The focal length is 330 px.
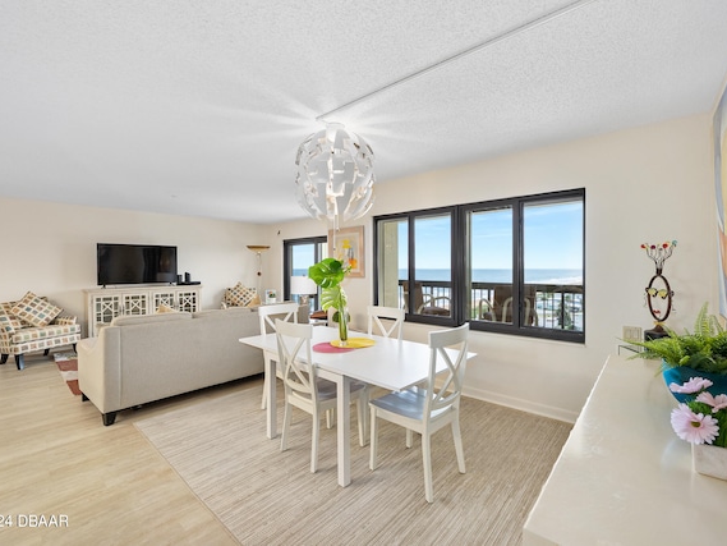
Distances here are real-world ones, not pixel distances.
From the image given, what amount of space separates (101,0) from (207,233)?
610 cm

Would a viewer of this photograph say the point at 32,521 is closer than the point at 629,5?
No

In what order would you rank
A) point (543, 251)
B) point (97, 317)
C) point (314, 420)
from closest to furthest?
1. point (314, 420)
2. point (543, 251)
3. point (97, 317)

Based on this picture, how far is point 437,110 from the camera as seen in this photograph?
2247 mm

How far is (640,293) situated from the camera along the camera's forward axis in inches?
97.0

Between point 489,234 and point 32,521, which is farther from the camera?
point 489,234

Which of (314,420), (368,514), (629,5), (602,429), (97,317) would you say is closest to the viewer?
(602,429)

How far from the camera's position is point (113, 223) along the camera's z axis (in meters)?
5.92

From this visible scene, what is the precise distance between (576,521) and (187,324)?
344 centimetres

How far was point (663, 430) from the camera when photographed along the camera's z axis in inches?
42.6

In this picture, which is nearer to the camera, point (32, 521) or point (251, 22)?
point (251, 22)

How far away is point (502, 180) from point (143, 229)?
6.27 metres

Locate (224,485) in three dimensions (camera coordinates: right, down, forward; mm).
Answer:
(-865, 1324, 2068)

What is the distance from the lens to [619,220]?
2547 millimetres

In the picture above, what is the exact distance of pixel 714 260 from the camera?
215 centimetres

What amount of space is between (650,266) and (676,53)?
4.85ft

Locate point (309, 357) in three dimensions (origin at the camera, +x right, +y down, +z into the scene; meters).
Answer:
(-0.34, 0.54, 2.09)

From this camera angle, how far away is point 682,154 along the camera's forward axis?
89.6 inches

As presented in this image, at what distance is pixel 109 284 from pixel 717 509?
728 cm

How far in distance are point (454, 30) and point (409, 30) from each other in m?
0.20

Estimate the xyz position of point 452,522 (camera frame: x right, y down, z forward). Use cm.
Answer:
(48, 132, 172)

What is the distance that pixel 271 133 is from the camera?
2.66 m

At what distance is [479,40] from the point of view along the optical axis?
154 centimetres
